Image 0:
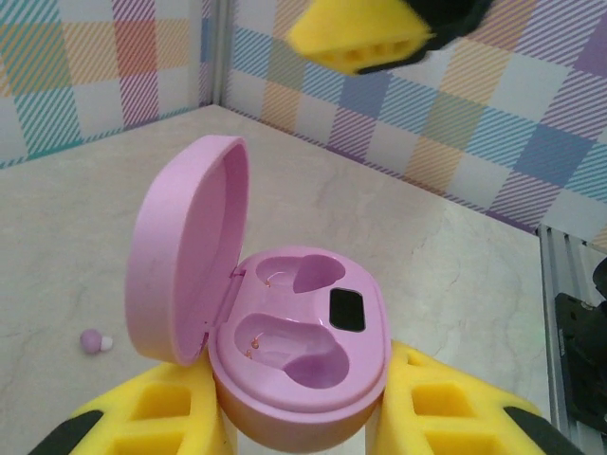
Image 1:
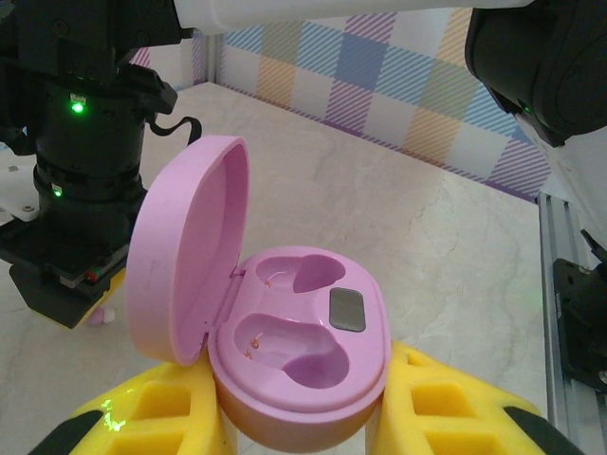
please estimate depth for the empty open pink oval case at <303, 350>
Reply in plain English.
Roughly 8.1 cm.

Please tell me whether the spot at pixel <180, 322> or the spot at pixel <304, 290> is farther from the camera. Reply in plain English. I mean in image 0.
That would be the spot at pixel <304, 290>.

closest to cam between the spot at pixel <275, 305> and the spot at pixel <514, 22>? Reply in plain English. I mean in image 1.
The spot at pixel <275, 305> is nearer the lens.

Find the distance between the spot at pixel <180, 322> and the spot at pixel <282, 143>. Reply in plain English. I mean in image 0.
I'd say 69.0 cm.

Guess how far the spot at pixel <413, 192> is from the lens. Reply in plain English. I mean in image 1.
About 59.7 cm from the camera.

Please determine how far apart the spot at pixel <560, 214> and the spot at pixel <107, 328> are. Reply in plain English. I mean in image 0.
Best guess: 72.9 cm.

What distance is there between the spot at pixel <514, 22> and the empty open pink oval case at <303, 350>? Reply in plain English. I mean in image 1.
Roughly 22.4 cm.

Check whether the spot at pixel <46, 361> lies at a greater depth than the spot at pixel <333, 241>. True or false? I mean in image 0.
false

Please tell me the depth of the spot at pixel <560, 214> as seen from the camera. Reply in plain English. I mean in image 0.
Somewhere near 66.1 cm.

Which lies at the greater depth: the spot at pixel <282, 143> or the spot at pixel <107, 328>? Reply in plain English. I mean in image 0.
the spot at pixel <282, 143>

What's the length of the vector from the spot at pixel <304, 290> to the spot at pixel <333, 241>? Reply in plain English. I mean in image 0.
roughly 40.6 cm

